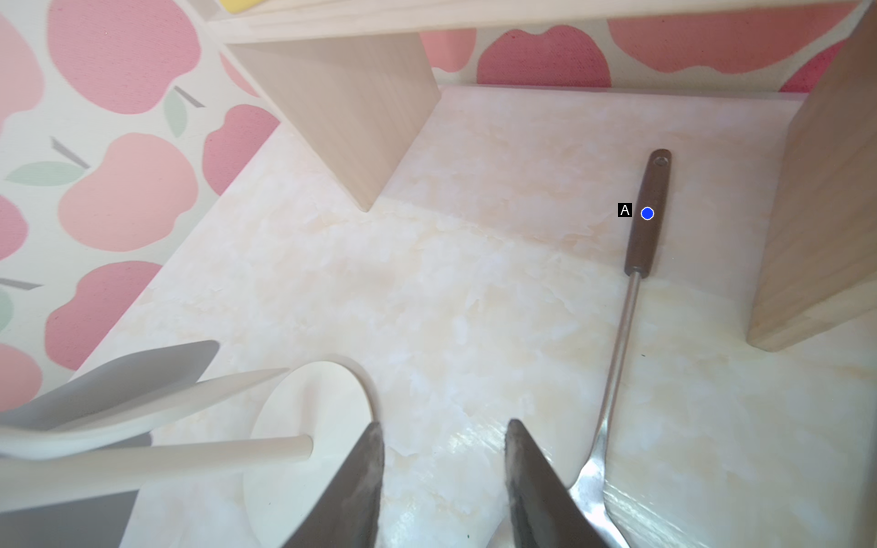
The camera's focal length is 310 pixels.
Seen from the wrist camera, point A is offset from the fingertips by 0.167 m to the right.
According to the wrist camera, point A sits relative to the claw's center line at 0.010 m up.
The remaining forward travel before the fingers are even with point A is 0.181 m.
